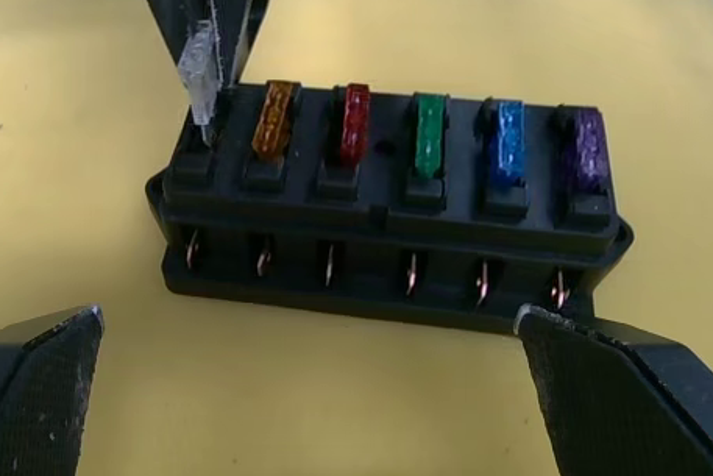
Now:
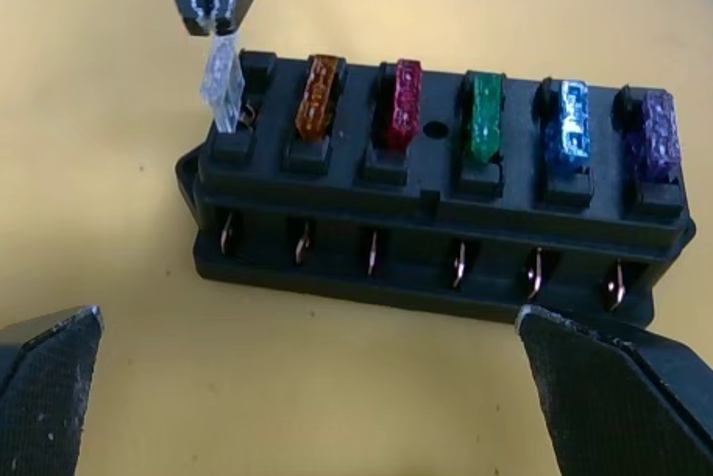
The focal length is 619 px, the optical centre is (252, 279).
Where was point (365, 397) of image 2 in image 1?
[339, 405]
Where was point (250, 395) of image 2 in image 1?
[226, 406]
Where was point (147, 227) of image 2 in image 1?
[125, 244]
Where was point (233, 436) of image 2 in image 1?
[210, 446]
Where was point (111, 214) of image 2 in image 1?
[90, 232]
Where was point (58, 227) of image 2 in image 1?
[38, 246]
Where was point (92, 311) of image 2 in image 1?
on the gripper
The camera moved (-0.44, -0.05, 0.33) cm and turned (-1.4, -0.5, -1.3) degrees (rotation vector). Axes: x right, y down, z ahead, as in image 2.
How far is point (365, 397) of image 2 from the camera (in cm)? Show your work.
In image 1: (339, 405)
Lens distortion: small
Corrected for the turn = (339, 405) rotated by (1.4, 0.5, 1.3) degrees = (341, 391)
Disparity in x = 341 - 365 = -24 px
Pixels from centre = 341 - 252 = 89 px
Depth = (focal length * move right - pixels from centre * move ahead) / disparity = (619 * (-0.44) - 89 * 0.33) / (-24) = (-272.36 - 29.37) / (-24) = -301.73 / (-24) = 12.6 cm
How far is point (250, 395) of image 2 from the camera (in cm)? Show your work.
In image 1: (226, 406)
Lens distortion: small
Corrected for the turn = (226, 406) rotated by (1.4, 0.5, 1.3) degrees = (229, 390)
Disparity in x = 229 - 250 = -21 px
Pixels from centre = 229 - 252 = -23 px
Depth = (focal length * move right - pixels from centre * move ahead) / disparity = (619 * (-0.44) - (-23) * 0.33) / (-21) = (-272.36 - (-7.59)) / (-21) = -264.77 / (-21) = 12.6 cm
